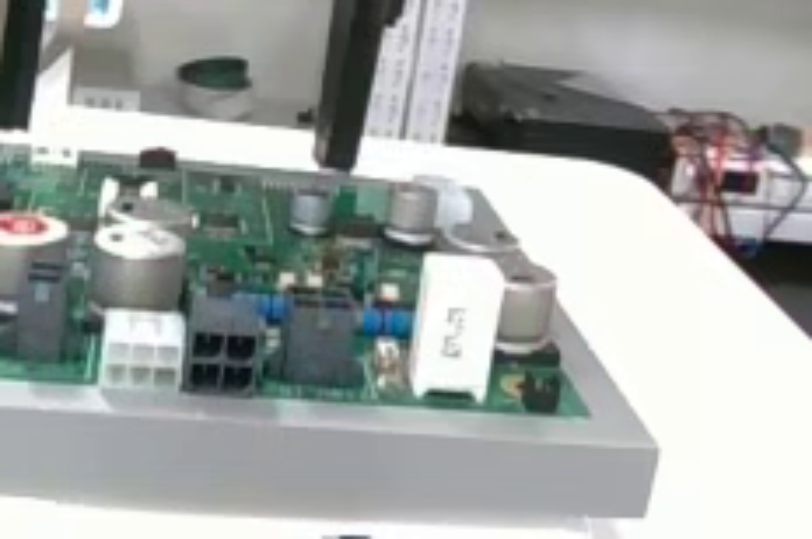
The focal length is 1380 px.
Judging by the image, how wide do you think the white block near [456, 309] is? [millimeters]
14mm
What's the real length of the white block near [456, 309], longest dimension? [millimeters]
25mm
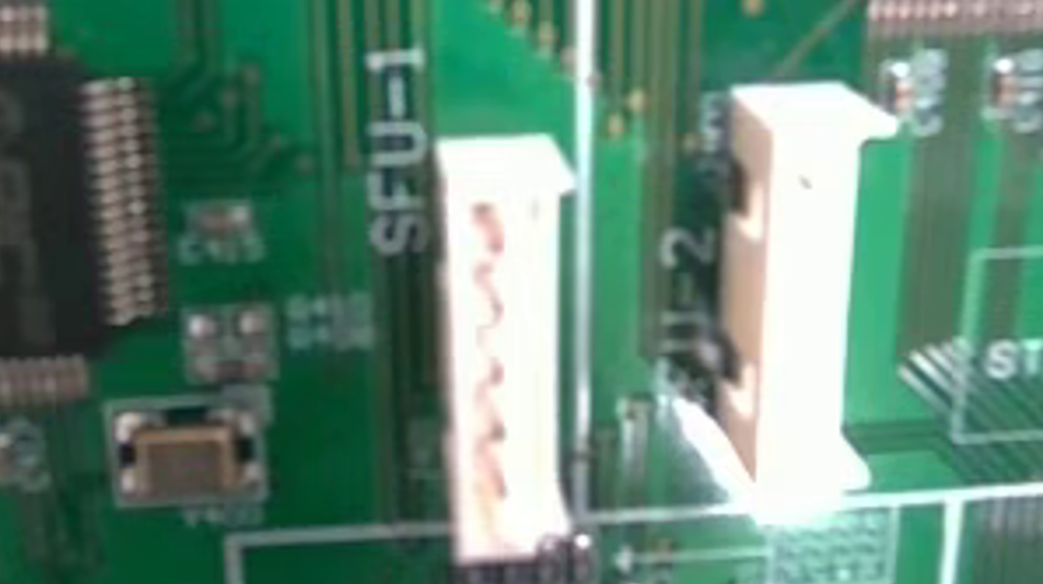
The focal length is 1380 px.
What's the real length of the white edge connector near [498, 211], longest dimension? [millimeters]
13mm
